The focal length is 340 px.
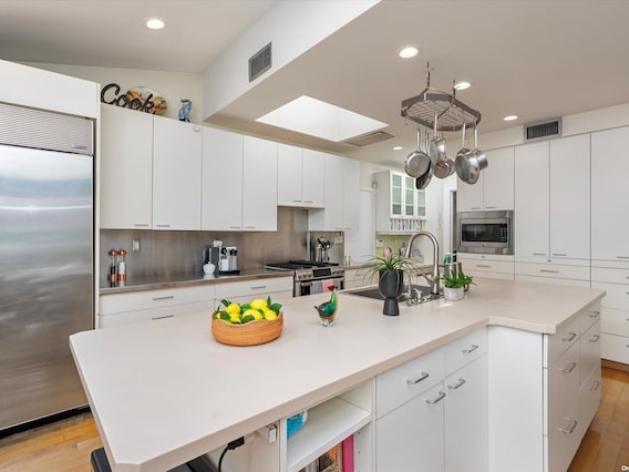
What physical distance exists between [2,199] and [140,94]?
4.68 ft

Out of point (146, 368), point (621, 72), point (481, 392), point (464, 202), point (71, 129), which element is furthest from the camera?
point (464, 202)

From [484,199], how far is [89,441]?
4.62m

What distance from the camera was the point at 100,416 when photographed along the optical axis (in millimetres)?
778

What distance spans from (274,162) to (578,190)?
3.27m

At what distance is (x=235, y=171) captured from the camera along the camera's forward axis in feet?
11.3

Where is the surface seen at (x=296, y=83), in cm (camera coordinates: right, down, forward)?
(-15, -119, 267)

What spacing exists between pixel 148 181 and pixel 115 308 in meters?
1.07

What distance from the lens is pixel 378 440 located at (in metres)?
1.14

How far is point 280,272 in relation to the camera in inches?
139

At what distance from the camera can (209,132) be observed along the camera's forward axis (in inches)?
128

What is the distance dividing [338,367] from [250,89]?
241 centimetres

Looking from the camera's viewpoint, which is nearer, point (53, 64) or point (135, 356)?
point (135, 356)

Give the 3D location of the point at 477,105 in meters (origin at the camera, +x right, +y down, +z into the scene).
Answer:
(1.59, -1.27, 3.37)

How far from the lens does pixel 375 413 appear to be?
1139mm

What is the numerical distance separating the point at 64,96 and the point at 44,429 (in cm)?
220

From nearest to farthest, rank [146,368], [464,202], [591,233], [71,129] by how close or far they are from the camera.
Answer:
[146,368], [71,129], [591,233], [464,202]

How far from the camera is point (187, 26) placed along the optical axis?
249cm

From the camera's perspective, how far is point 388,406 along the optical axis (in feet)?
3.88

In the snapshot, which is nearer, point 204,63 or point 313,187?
point 204,63

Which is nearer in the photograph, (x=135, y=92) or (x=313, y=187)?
(x=135, y=92)

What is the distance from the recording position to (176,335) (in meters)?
1.40

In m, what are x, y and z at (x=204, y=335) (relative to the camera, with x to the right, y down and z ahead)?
(-0.46, 0.41, 1.40)
